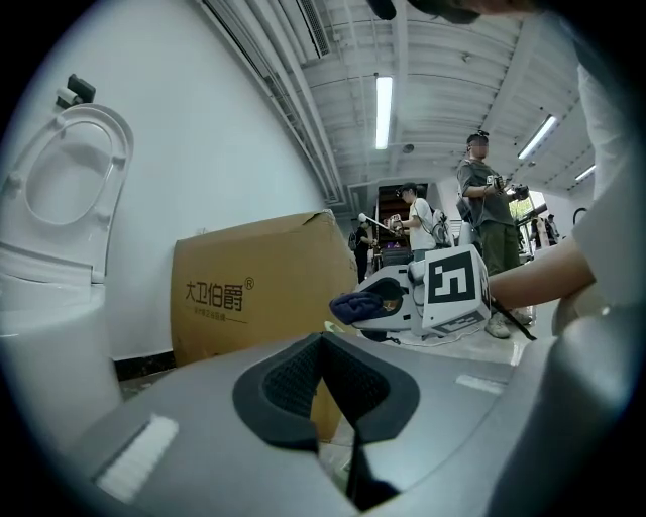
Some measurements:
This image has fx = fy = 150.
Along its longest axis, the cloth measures 84 millimetres.
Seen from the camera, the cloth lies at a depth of 224 millimetres.
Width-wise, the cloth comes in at 44 millimetres.
